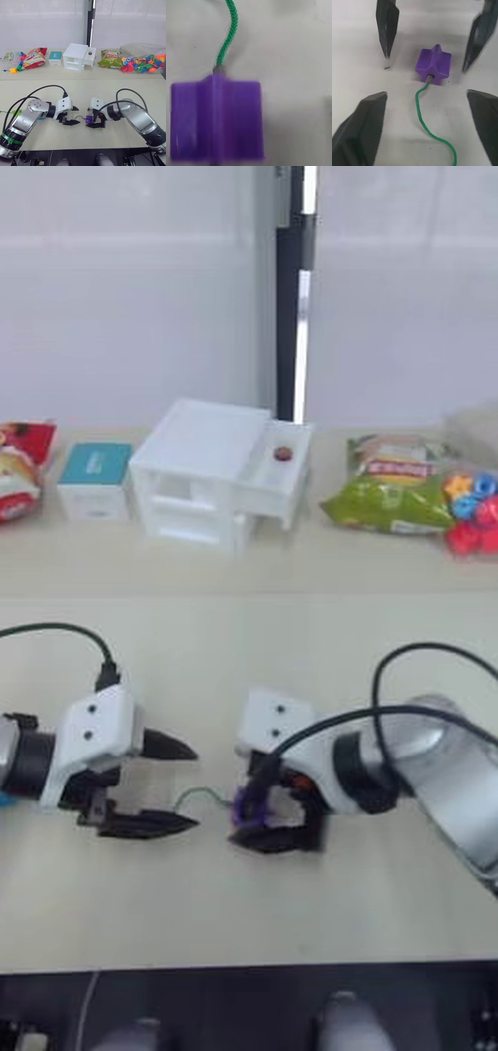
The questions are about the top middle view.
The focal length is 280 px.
camera-to-point column 167, row 33 distance	12.1 centimetres
depth reading for the small purple star-shaped plastic block @ column 216, row 120	8.6 centimetres
point column 270, row 34 range from camera	12.4 centimetres
point column 172, row 106/point column 277, row 76 closer to camera	Point column 172, row 106
